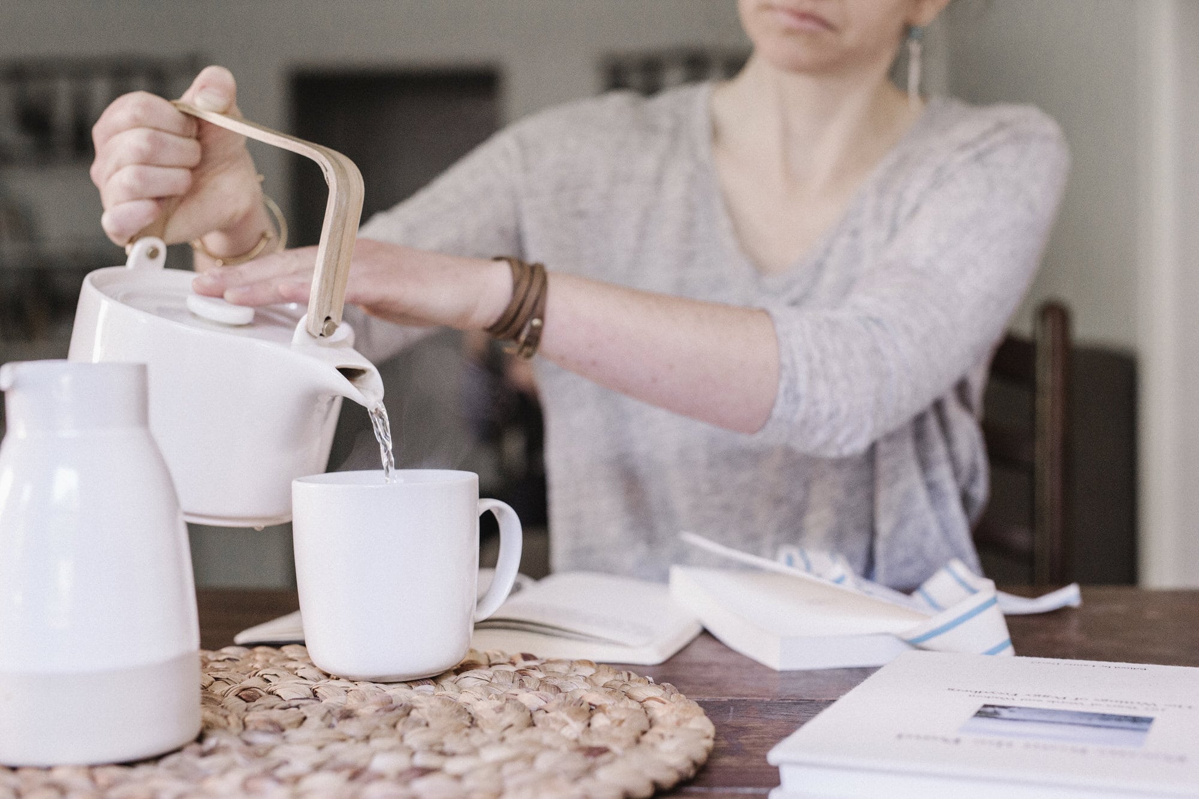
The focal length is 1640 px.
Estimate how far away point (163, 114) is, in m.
0.969
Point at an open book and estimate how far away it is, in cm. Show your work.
Pixel: (557, 620)
Edge pixels: (234, 638), (694, 617)
Apparent span = sqrt((694 - 234)^2 + (638 - 617)^2) = 460 px
Physical span: about 27.6 cm
Depth = focal length * physical span / apparent span = 1640 * 27.6 / 460 = 98.4 cm
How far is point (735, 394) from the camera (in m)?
1.088
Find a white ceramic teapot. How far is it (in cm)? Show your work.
Pixel: (237, 361)
Edge pixels: (219, 523), (259, 127)
Apparent span = sqrt((259 - 219)^2 + (523 - 127)^2) = 398 px
Physical span: about 20.4 cm
Depth = focal length * physical span / apparent span = 1640 * 20.4 / 398 = 84.1 cm
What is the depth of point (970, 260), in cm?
123.6
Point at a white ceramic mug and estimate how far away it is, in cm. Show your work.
Pixel: (394, 570)
Edge pixels: (308, 651), (476, 488)
Apparent span = sqrt((476 - 308)^2 + (651 - 488)^2) = 234 px
Physical span: about 11.5 cm
Depth = focal length * physical span / apparent span = 1640 * 11.5 / 234 = 80.6 cm
